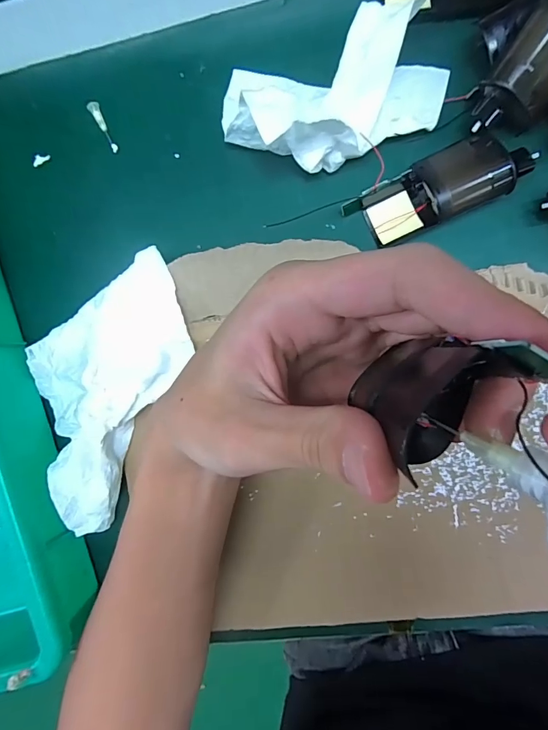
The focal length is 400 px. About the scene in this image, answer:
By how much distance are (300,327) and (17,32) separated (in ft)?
1.079

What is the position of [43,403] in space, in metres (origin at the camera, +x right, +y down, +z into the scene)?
(-0.155, 0.026, 0.273)

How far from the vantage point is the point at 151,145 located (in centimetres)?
26.3

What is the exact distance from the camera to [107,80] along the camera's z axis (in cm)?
26.6

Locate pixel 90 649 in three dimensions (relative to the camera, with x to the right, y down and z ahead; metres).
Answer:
(-0.096, 0.150, 0.215)

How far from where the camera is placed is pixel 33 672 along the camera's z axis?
0.213 metres

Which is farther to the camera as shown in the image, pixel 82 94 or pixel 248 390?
pixel 82 94

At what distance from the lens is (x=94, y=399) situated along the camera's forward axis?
245 mm

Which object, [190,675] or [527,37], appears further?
[190,675]

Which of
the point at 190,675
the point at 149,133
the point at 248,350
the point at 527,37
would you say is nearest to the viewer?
the point at 248,350

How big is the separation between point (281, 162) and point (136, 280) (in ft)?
0.377

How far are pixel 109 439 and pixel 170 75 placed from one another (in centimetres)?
23.4

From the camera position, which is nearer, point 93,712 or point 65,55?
point 93,712

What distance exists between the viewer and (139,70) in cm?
26.3

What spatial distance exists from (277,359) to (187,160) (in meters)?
0.189

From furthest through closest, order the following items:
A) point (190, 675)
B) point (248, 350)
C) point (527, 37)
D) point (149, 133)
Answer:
point (149, 133) > point (190, 675) > point (527, 37) > point (248, 350)

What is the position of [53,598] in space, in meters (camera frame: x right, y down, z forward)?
(-0.119, 0.125, 0.219)

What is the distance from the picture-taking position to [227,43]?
25.4cm

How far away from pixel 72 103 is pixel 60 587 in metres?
0.301

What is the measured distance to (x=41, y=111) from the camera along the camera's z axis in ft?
0.909

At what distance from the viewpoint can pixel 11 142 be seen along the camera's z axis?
281 millimetres

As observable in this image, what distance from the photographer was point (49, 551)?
23.0 centimetres

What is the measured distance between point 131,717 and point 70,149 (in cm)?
34.4
